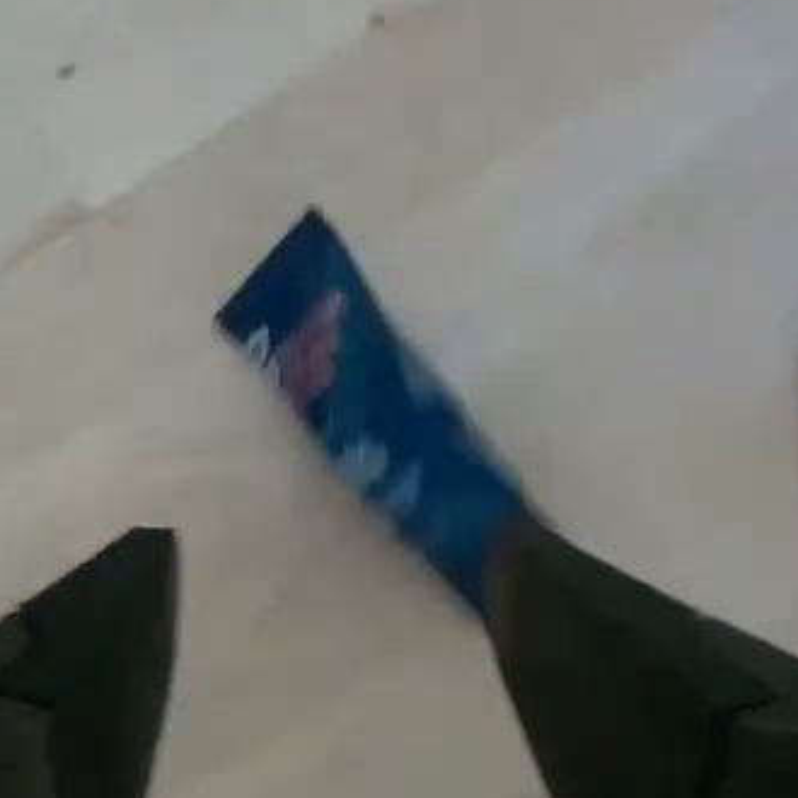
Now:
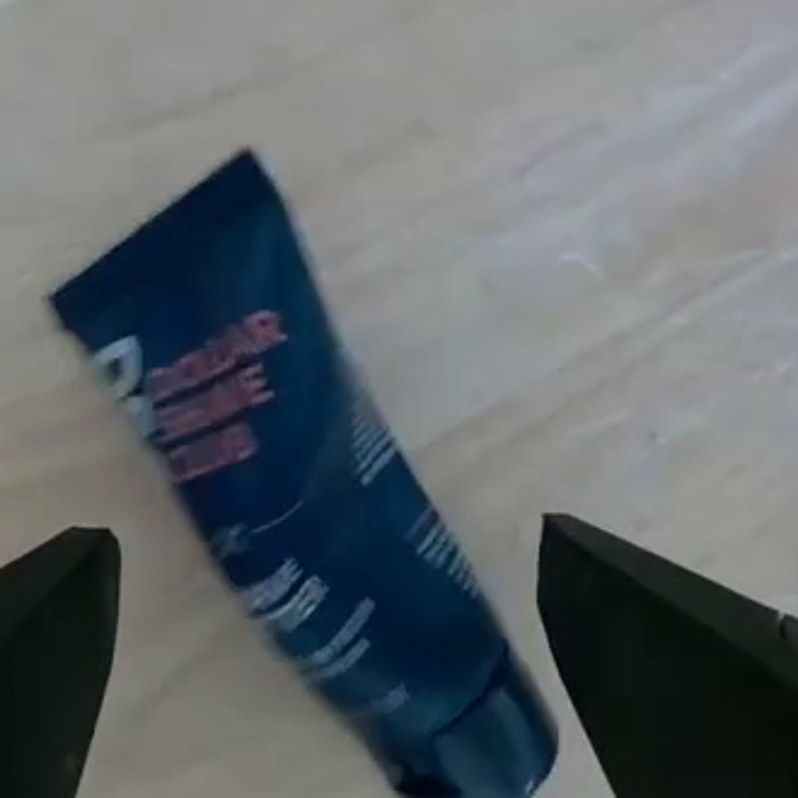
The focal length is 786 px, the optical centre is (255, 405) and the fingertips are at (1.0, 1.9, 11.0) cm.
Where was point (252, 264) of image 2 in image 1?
[326, 276]
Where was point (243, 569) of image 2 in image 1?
[338, 444]
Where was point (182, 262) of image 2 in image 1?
[287, 279]
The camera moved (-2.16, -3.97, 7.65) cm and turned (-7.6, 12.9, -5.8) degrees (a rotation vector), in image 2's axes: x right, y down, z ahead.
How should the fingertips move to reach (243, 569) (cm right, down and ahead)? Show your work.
In image 1: (338, 444)
Lens distortion: small
Without the rotation = (338, 444) rotated by (7.6, -12.9, 5.8) degrees = (161, 338)
Shift in y = 338 - 569 = -231 px
Pixels from centre = 338 - 405 = -67 px
Depth = (focal length * move down - pixels from centre * move ahead) / shift = (786 * (-3.97) - (-67) * 7.65) / (-231) = (-3120.42 - (-512.55)) / (-231) = -2607.87 / (-231) = 11.3 cm
Right of the camera = (x - centre x) * depth / focal length = (243 - 255) * 11.3 / 786 = -0.2 cm
Down from the camera = (y - centre y) * depth / focal length = (569 - 405) * 11.3 / 786 = 2.4 cm
Offset = (right, down, depth) - fingertips = (-0.2, 2.4, 11.3) - (1.0, 1.9, 11.0) = (-1.2, 0.5, 0.3) cm
Would the fingertips close on that exact spot? yes
